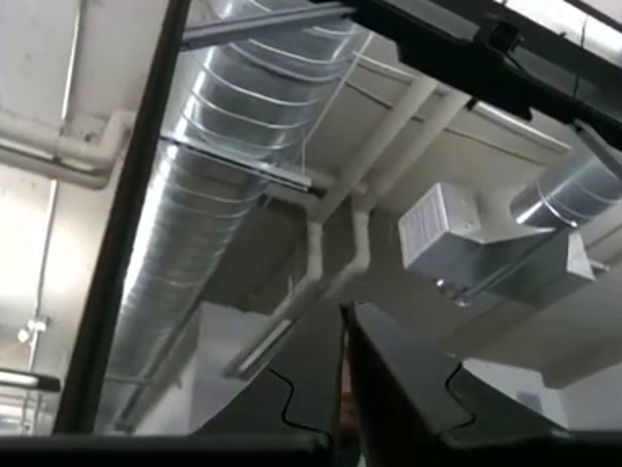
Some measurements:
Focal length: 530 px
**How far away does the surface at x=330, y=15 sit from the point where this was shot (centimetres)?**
Approximately 84.5 centimetres

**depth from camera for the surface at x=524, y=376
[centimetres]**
Approximately 475.6 centimetres

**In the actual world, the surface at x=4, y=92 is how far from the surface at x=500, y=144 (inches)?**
Approximately 118.7 inches

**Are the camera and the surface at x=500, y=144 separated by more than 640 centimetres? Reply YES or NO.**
NO

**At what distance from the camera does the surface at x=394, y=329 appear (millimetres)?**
Approximately 89 millimetres

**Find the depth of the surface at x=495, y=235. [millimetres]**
Approximately 3348 millimetres

